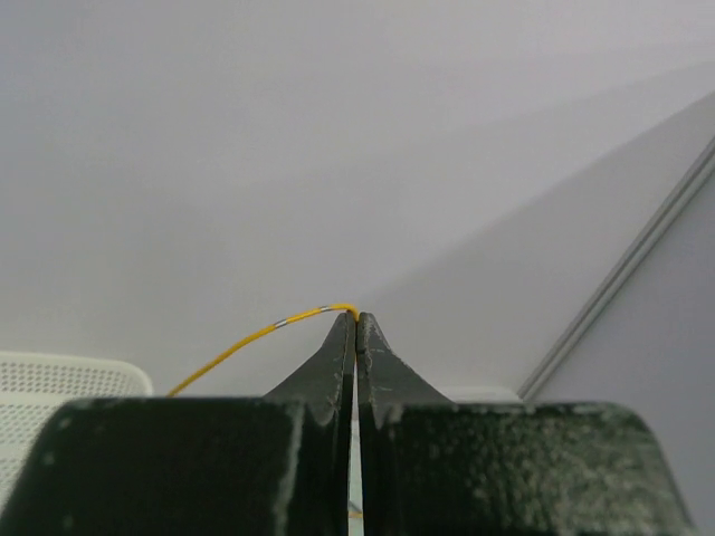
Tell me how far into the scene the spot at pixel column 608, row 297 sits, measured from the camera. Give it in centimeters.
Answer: 91.4 centimeters, roughly.
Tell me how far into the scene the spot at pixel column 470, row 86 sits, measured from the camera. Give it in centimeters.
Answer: 60.3 centimeters, roughly.
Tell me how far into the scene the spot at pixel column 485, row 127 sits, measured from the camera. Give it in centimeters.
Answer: 64.5 centimeters, roughly.
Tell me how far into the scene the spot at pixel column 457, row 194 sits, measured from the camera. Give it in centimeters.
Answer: 70.5 centimeters, roughly.
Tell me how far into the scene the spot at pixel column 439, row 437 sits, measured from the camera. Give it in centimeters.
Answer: 3.3 centimeters, roughly.
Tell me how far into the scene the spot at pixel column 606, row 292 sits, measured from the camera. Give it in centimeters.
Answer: 90.8 centimeters, roughly.
